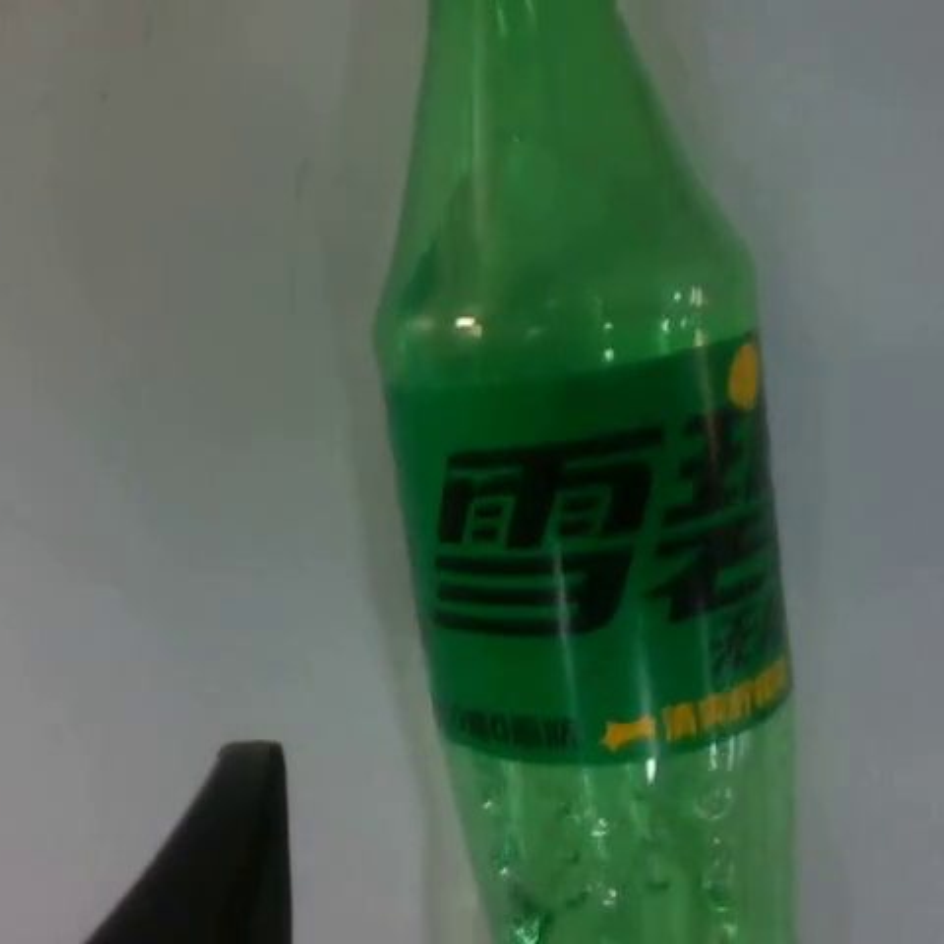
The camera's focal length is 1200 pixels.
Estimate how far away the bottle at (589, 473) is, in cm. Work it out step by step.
Actual span ≈ 6.0 cm
Opposite edges: (399, 491), (767, 457)
Apparent span = √((767 - 399)² + (491 - 457)²) = 370 px
Distance = focal length · actual span / apparent span = 1200 · 6.0 / 370 = 19.5 cm
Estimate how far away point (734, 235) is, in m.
0.228
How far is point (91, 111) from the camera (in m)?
0.219
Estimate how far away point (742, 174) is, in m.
0.231
